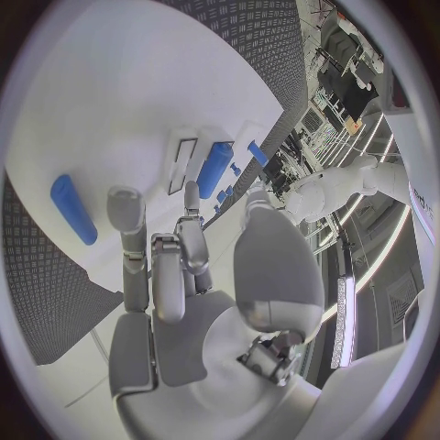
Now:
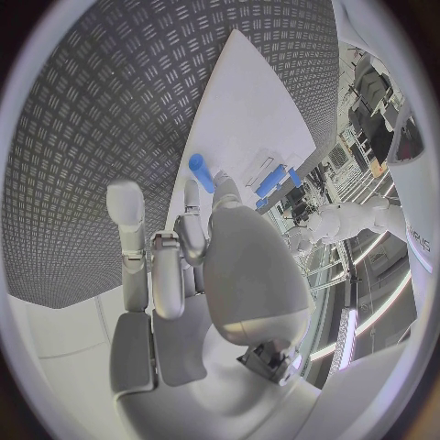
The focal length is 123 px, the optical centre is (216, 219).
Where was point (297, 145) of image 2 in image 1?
[250, 108]
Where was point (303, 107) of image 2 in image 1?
[235, 37]
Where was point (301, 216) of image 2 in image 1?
[282, 188]
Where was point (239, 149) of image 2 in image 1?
[116, 157]
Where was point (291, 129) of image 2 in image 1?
[222, 82]
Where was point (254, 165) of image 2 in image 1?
[168, 163]
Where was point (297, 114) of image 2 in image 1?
[223, 49]
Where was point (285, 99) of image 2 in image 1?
[167, 23]
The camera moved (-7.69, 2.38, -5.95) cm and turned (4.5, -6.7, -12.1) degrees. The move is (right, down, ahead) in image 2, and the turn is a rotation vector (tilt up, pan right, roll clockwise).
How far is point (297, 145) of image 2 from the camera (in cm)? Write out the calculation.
In image 1: (250, 108)
Lens distortion: too large to triangulate
Depth ~ 19.4 cm
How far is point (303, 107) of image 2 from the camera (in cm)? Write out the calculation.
In image 1: (235, 37)
Lens distortion: too large to triangulate
Depth ~ 11.6 cm
